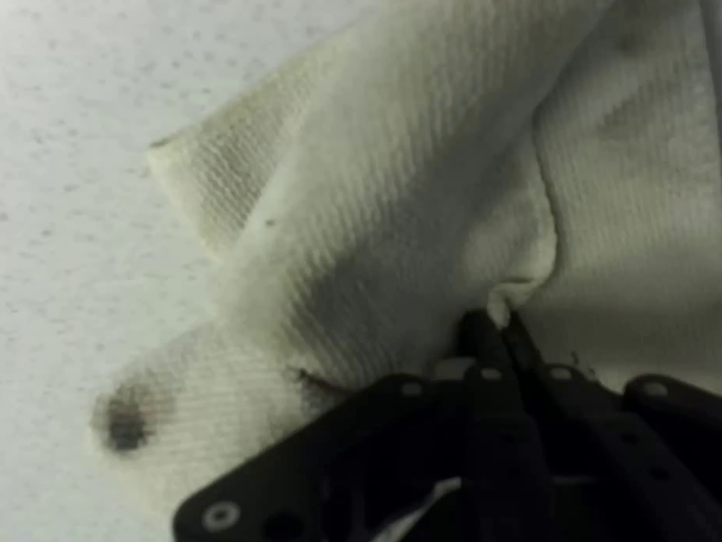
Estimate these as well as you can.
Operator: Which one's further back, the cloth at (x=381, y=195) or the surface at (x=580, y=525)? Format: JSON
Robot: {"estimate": "cloth at (x=381, y=195)"}
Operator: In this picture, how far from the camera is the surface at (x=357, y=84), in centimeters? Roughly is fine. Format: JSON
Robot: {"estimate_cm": 13}
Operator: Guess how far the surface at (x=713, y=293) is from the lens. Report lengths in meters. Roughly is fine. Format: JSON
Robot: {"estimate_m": 0.15}
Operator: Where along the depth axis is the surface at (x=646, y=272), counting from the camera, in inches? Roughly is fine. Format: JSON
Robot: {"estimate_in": 6}
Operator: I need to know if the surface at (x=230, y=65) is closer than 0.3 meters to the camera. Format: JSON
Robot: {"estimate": true}
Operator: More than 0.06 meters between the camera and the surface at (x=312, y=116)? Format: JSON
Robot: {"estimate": true}
